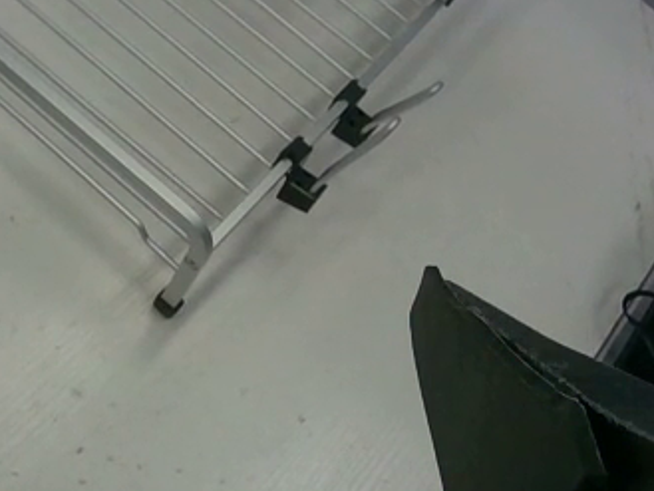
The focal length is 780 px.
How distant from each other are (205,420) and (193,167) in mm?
156

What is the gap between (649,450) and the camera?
0.257 feet

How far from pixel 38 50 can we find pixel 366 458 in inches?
12.56

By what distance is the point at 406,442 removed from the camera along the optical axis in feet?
1.513

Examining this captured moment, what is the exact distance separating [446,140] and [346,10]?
0.124m

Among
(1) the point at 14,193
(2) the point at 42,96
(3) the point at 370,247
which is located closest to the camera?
(2) the point at 42,96

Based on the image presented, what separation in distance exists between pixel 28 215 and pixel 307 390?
18.8 centimetres

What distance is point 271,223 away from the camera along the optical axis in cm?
48.5

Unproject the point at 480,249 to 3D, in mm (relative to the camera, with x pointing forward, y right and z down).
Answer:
(539, 101, 2)

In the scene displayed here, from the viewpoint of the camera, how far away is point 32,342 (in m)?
0.400

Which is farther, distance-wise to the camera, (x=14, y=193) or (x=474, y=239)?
(x=474, y=239)

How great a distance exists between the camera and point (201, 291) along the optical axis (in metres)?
0.450

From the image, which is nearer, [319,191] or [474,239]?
[319,191]

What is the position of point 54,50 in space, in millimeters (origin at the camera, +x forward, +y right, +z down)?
(476, -175, -125)

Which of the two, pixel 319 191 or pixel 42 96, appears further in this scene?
pixel 319 191

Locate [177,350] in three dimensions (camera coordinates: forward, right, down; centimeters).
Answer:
(42.9, -8.4, 5.9)

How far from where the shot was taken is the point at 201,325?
44.1cm

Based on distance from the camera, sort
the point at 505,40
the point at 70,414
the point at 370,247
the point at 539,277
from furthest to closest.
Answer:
the point at 505,40 > the point at 539,277 > the point at 370,247 > the point at 70,414

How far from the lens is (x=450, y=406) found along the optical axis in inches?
5.11

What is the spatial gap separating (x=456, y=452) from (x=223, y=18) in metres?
0.464

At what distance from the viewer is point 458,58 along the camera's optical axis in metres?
0.607

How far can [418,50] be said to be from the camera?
0.595m

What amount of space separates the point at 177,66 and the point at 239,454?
9.95 inches
